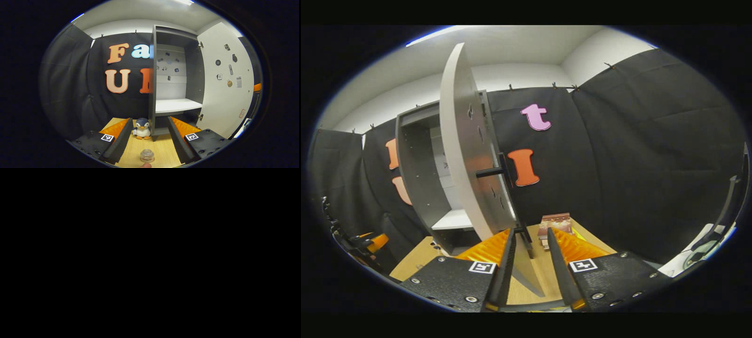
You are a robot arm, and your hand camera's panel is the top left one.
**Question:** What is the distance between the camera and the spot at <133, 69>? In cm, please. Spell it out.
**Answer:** eighty-one centimetres

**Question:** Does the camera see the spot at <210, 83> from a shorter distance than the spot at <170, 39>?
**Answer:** yep

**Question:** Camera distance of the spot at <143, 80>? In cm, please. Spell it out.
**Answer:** eighty centimetres

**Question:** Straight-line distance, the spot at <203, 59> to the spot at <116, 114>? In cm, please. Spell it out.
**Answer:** one hundred nine centimetres

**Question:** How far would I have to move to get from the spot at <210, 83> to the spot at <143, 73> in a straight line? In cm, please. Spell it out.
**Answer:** sixty-five centimetres

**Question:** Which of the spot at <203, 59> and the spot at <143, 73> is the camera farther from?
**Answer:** the spot at <143, 73>

